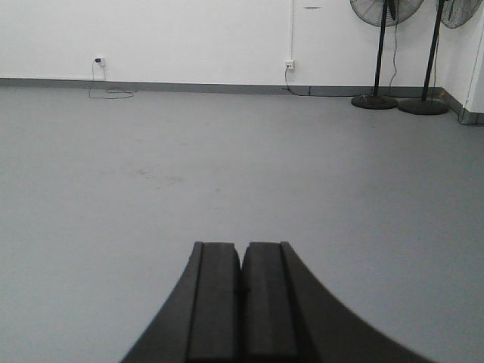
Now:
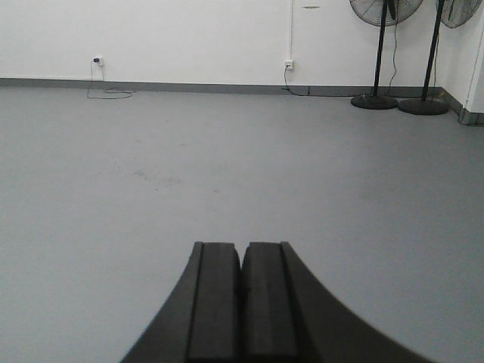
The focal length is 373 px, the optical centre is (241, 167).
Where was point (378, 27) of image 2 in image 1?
[378, 28]
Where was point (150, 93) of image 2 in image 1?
[152, 93]
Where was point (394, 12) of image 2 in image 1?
[394, 12]
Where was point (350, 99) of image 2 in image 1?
[350, 99]
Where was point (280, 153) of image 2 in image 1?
[280, 152]
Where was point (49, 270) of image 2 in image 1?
[52, 268]
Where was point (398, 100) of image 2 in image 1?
[398, 100]
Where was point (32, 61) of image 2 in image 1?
[34, 61]
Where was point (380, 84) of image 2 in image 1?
[381, 84]
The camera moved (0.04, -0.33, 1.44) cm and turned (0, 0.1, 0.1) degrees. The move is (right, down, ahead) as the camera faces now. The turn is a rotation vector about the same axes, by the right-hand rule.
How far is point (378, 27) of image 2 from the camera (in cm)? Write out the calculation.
In image 1: (378, 28)
Lens distortion: small
Corrected for the turn = (378, 28) rotated by (0, -0.1, -0.1) degrees = (377, 28)
Parallax in x = 377 − 378 = -1 px, too small to triangulate
Depth by eye ≈ 328.6 cm
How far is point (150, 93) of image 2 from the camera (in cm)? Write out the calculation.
In image 1: (152, 93)
Lens distortion: small
Corrected for the turn = (152, 93) rotated by (0, -0.1, -0.1) degrees = (151, 93)
Parallax in x = 151 − 150 = 1 px, too small to triangulate
Depth by eye ≈ 393.9 cm
